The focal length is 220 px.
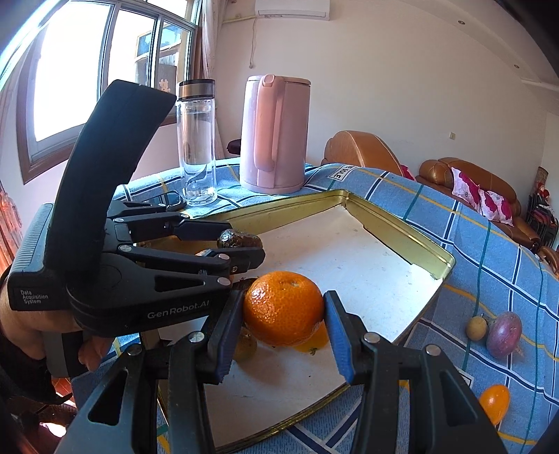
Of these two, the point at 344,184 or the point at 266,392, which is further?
the point at 344,184

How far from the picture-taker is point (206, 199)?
1.161ft

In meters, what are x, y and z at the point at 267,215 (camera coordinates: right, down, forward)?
(-0.017, -0.030, 0.258)

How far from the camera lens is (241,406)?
0.347 feet

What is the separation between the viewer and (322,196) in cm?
28.9

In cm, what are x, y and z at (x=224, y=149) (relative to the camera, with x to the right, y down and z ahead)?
(-67.7, -106.8, 230.0)

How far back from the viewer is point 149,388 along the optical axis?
52 millimetres

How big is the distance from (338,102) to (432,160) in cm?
130.5

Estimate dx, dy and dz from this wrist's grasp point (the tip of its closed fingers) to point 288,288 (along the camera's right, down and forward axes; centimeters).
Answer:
(0.2, -1.2, -2.2)

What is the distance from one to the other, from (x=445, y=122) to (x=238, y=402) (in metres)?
3.007

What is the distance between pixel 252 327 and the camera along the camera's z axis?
103 millimetres

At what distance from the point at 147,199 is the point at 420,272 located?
1.509 ft

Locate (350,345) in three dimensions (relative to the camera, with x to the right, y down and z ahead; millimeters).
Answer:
(26, 39, 70)

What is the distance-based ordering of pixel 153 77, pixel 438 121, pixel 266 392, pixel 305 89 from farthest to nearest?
pixel 438 121 → pixel 153 77 → pixel 305 89 → pixel 266 392

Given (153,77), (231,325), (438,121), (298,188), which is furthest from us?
(438,121)

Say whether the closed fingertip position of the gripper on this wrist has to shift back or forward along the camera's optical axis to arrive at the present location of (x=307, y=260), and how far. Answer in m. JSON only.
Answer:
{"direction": "forward", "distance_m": 0.106}

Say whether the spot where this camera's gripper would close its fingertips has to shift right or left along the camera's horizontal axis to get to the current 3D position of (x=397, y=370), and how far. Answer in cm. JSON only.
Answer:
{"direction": "right", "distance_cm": 3.7}

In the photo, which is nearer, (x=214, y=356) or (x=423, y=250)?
(x=214, y=356)

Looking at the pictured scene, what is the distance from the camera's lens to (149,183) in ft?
1.194

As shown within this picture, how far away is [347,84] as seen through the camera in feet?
5.852

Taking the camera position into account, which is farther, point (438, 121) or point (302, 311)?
point (438, 121)

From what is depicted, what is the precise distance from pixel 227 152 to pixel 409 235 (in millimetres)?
2387

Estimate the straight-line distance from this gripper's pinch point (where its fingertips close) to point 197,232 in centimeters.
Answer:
9.5

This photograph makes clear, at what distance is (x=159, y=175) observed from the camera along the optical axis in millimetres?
395

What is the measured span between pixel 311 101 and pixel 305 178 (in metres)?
2.047

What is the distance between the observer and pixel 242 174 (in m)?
0.418

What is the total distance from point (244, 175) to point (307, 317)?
365 mm
